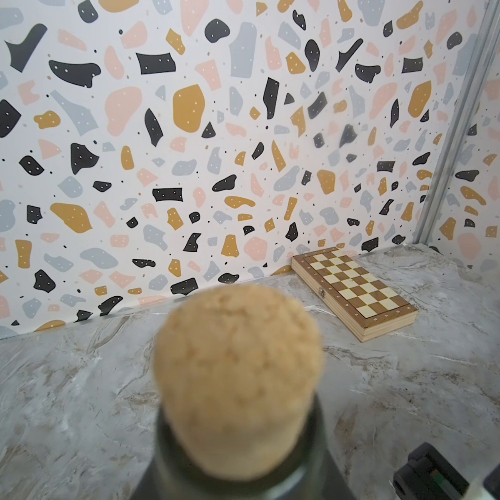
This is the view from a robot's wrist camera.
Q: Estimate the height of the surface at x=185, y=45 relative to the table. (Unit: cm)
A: Its height is 40.2 centimeters.
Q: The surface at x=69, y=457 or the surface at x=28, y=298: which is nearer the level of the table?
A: It's the surface at x=69, y=457.
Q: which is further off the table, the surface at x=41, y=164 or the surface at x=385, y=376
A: The surface at x=41, y=164 is higher.
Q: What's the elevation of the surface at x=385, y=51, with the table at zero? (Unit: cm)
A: Its height is 40.5 centimeters.
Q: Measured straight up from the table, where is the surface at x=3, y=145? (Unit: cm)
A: It's 28.6 centimeters up.
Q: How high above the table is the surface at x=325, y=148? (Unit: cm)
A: Its height is 24.7 centimeters.
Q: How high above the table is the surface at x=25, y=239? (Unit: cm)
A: Its height is 15.2 centimeters.
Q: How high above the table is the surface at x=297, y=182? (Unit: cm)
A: Its height is 18.6 centimeters.
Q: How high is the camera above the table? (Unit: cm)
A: It's 36.4 centimeters up.
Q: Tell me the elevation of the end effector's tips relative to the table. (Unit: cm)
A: The drop is 27.1 centimeters.
